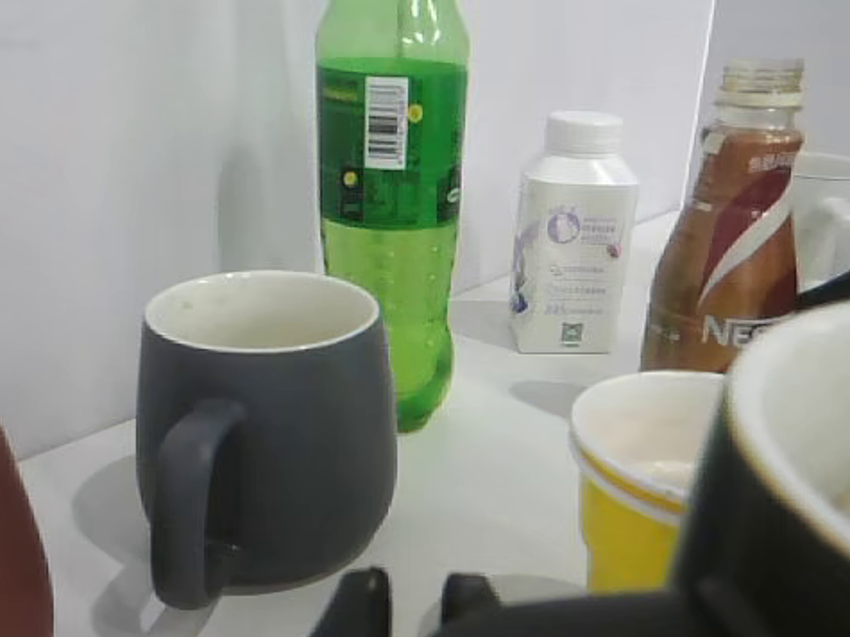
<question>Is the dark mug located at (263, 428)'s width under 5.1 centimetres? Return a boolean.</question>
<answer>false</answer>
